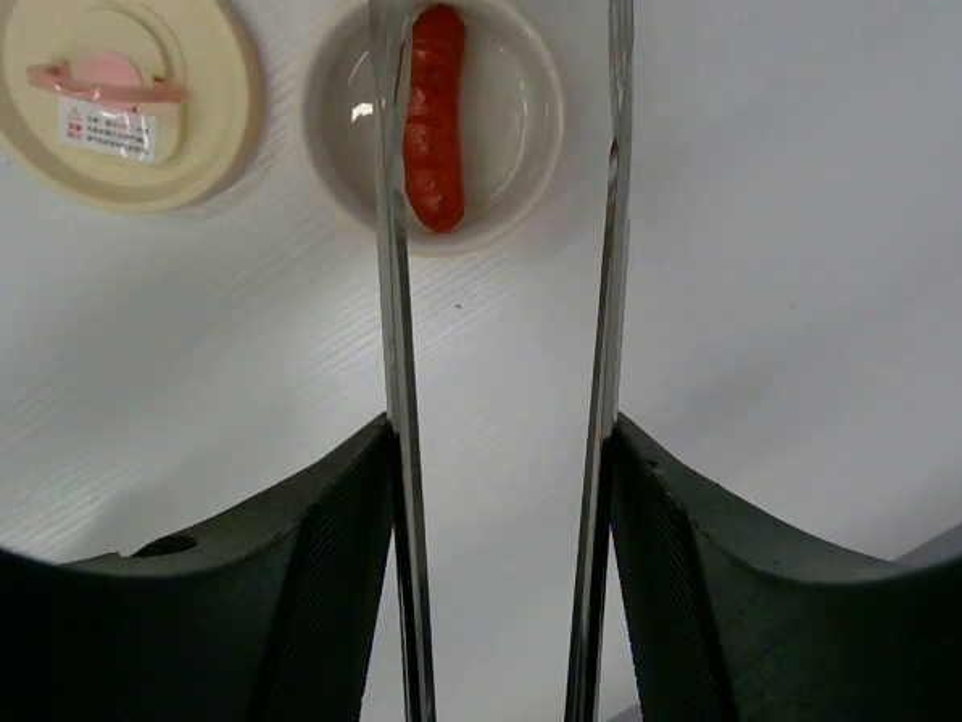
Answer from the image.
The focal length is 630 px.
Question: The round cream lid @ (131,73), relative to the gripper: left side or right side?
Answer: Left.

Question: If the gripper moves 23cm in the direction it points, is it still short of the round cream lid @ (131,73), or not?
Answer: No.

